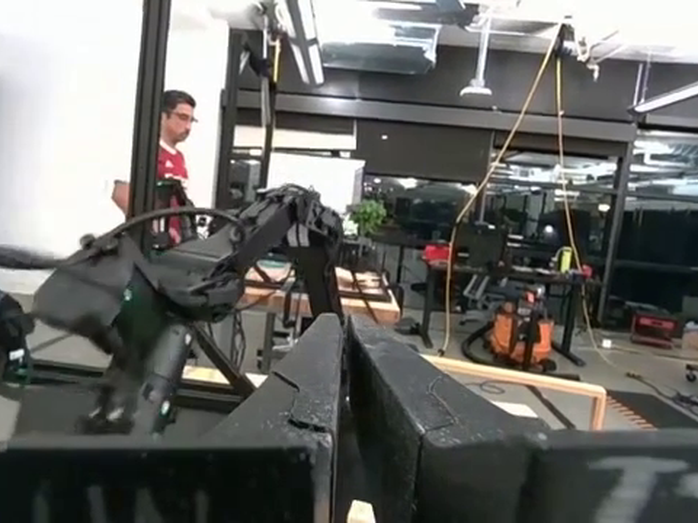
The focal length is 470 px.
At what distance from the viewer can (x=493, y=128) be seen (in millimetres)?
4383

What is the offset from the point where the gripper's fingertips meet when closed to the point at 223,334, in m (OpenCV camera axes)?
(-0.509, 0.277, 1.758)

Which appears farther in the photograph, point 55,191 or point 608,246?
point 608,246

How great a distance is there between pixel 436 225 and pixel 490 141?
0.90 m

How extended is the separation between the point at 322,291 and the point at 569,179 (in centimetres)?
441.4

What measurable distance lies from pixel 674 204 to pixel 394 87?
109.41 inches

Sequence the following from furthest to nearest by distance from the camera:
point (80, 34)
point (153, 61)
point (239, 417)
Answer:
point (80, 34), point (153, 61), point (239, 417)

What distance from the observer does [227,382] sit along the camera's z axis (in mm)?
859

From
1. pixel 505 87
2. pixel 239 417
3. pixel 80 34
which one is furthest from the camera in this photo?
pixel 505 87

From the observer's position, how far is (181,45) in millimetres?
3493

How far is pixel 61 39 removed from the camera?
349.0 centimetres

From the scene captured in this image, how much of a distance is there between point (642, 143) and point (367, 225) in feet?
9.80

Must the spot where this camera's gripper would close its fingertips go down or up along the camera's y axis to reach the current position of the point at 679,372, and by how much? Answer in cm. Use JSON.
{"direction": "down", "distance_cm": 87.9}

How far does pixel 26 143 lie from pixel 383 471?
14.566 ft

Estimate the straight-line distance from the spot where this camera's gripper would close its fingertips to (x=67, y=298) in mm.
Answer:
236

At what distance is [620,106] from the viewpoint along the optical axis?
4.42 m

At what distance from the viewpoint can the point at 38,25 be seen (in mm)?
3473

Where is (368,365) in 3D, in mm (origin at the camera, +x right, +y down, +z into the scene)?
(3, 18, 82)

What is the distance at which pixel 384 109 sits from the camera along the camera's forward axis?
4322mm

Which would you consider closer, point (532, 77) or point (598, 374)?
point (598, 374)

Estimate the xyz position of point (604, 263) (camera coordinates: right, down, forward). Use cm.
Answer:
(235.2, 1.9, 458.5)

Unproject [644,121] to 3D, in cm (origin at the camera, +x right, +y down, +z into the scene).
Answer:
(261.1, -124.6, 439.1)

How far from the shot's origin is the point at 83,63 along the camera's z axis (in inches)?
138.54

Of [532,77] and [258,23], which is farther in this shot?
[532,77]

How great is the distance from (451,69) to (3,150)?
3.86 m

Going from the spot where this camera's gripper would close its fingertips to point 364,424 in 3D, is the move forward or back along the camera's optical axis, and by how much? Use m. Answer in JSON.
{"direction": "back", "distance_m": 0.023}

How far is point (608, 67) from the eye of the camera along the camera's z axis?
437.7 centimetres
